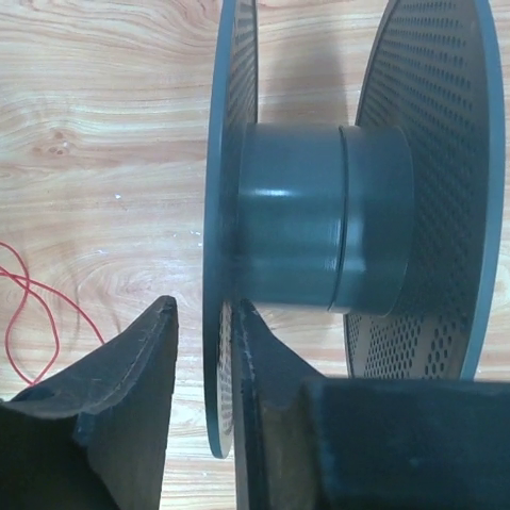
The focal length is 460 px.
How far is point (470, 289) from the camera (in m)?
0.109
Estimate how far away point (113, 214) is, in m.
0.314
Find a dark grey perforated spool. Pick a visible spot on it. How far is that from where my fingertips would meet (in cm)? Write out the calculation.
Where the fingertips would meet: pixel (198, 308), depth ≈ 14.9 cm
Dark grey perforated spool: pixel (355, 208), depth ≈ 15.3 cm
Forward = object depth - fingertip depth = 15.3 - 14.9 = 0.4 cm
Right of the fingertips ≈ 5.2 cm
Down from the fingertips ≈ -3.3 cm
Straight-line distance = sqrt(forward^2 + right^2 + down^2) = sqrt(0.4^2 + 5.2^2 + (-3.3)^2) = 6.2 cm
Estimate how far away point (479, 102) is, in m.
0.106
